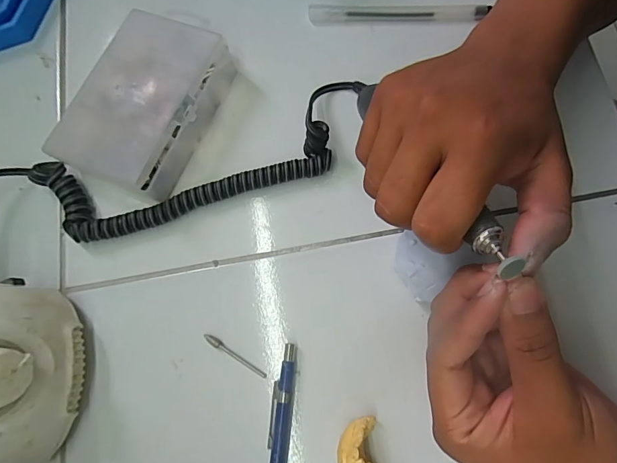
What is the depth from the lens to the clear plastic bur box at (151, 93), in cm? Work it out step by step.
Edge pixels: (191, 24), (103, 180)
Physical size parallel to the image plane ~ 12.0 cm
Size in the image = sqrt((191 - 103)**2 + (180 - 24)**2) = 179 px
Focal length ~ 390 px
Distance = focal length * physical size / size in the image = 390 * 12.0 / 179 = 26.1 cm
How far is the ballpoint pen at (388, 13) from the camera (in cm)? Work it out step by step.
Edge pixels: (308, 15), (487, 15)
Physical size parallel to the image plane ~ 13.9 cm
Size in the image = 487 - 308 = 179 px
Distance = focal length * physical size / size in the image = 390 * 13.9 / 179 = 30.3 cm
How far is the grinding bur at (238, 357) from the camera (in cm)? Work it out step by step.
Edge pixels: (203, 335), (266, 374)
Physical size parallel to the image plane ~ 4.6 cm
Size in the image = sqrt((266 - 203)**2 + (374 - 335)**2) = 74 px
Distance = focal length * physical size / size in the image = 390 * 4.6 / 74 = 24.2 cm
